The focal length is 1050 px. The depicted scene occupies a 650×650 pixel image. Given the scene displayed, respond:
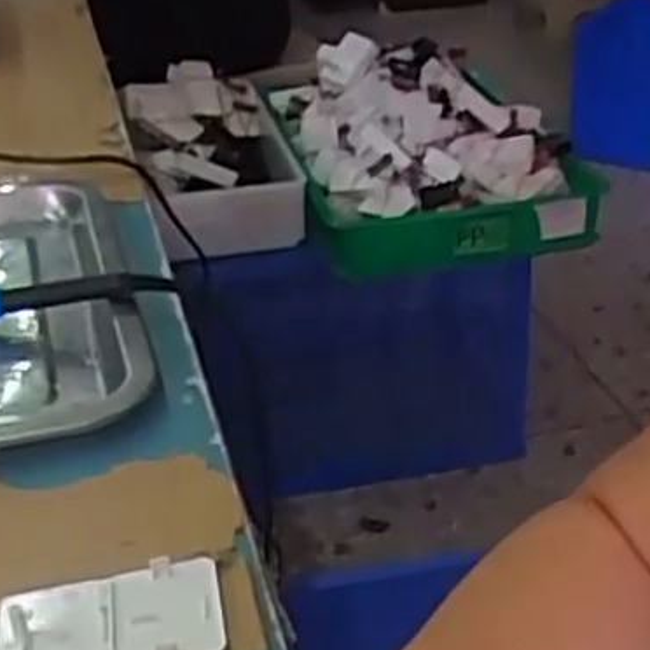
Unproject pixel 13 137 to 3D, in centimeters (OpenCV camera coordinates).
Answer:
(-29.3, -17.8, 103.1)

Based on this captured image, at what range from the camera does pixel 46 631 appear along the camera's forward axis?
428 mm

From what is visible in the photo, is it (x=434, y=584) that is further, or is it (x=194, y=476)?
(x=434, y=584)

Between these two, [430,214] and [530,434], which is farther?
[530,434]

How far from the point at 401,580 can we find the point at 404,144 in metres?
0.740

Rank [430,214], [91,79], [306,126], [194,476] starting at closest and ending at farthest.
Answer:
[194,476], [91,79], [430,214], [306,126]

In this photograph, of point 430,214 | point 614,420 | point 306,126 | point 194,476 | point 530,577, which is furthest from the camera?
point 614,420

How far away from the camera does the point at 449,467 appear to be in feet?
6.237

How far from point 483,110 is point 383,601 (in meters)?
0.859

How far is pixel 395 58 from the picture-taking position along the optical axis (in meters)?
1.751

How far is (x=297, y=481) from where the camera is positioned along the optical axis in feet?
5.743

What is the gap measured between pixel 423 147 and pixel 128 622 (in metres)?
1.217

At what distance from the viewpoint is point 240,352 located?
1.568 metres

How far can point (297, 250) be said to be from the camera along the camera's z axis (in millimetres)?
1544

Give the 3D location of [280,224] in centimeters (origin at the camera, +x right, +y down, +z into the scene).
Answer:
(-6.3, -14.6, 154.0)

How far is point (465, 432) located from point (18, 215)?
1.239 meters

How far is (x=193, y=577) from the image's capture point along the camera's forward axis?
1.465ft

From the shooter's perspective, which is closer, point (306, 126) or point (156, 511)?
point (156, 511)

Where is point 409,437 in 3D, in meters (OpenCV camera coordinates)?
(0.148, 0.195, 1.825)

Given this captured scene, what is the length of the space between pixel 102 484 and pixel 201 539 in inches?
2.15

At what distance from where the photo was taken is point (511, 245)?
1.530m

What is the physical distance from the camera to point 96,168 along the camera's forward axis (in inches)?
31.38

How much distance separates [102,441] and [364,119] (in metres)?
1.188
